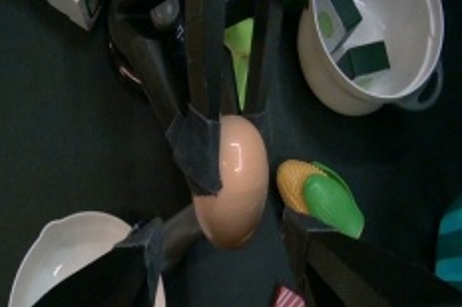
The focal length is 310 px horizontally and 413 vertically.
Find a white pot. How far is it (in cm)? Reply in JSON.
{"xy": [421, 26], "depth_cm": 30.3}
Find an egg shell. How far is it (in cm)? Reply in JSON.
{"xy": [235, 180], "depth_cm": 15.0}
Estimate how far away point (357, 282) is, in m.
0.086
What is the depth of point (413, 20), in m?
0.308
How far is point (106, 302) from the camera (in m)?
0.081
